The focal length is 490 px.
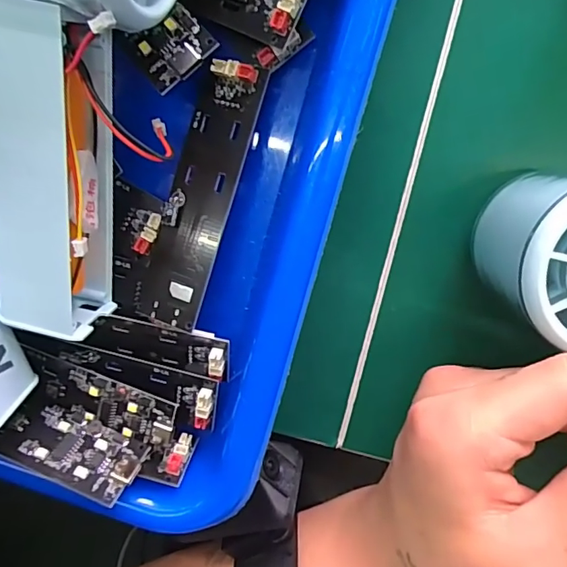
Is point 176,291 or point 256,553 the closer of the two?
point 176,291

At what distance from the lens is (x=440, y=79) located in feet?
0.64

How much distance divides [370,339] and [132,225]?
0.366 ft

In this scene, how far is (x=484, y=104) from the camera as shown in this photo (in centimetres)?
19.7

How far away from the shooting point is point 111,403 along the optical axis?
18.0 centimetres

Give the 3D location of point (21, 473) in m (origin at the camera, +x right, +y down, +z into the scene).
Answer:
(-0.089, 0.064, 0.168)

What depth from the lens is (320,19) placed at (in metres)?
0.16

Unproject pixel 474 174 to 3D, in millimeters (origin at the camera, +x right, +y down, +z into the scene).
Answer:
(79, -45, 202)

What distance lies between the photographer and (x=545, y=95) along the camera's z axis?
0.637 feet

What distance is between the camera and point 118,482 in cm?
16.7

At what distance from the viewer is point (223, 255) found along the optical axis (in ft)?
0.55

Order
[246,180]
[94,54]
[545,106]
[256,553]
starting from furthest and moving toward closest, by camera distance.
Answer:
[256,553] > [545,106] > [246,180] > [94,54]

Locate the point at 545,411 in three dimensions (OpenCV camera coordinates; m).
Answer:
(0.075, 0.036, 0.141)

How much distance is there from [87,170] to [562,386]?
153 millimetres

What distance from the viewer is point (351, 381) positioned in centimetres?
22.2

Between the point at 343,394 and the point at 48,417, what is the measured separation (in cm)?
12.0

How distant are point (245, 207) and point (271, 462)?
0.357 feet

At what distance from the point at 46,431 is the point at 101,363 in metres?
0.03

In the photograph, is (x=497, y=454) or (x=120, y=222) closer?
(x=497, y=454)

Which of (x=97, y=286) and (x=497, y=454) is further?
(x=97, y=286)

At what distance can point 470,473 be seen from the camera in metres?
0.15

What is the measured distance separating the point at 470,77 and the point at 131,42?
0.13m

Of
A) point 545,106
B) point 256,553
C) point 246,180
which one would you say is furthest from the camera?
point 256,553
